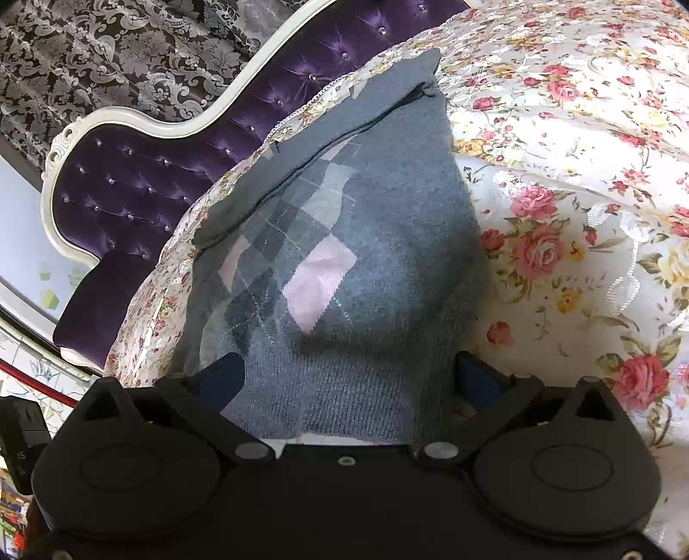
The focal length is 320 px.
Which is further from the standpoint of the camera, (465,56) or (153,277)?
(153,277)

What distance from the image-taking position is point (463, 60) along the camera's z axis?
28.4cm

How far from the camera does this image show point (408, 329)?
0.14 m

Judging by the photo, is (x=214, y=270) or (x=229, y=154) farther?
(x=229, y=154)

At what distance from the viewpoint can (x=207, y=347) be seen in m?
0.25

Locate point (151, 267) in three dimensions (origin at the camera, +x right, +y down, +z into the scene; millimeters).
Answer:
(-564, -46, 800)

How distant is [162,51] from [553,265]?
3.029 feet

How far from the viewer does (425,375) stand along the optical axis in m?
0.12

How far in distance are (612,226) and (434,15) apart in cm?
62.5

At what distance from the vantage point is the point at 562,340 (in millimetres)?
95

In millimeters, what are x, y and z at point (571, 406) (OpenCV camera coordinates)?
(57, 31, 63)

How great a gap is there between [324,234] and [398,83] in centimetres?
24.0

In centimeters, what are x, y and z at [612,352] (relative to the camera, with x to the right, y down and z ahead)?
(8.7, 2.2, 7.7)

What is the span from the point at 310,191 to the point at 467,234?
0.18m

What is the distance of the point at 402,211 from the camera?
7.43 inches

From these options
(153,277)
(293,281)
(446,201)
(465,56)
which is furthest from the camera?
(153,277)

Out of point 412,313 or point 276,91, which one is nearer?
point 412,313

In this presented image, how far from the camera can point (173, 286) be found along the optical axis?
476mm

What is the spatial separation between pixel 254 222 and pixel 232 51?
541 millimetres

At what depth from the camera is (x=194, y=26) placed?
19.19 inches

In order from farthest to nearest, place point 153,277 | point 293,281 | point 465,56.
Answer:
point 153,277
point 465,56
point 293,281

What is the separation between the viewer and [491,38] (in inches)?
10.92

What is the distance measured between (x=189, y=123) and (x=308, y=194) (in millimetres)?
643
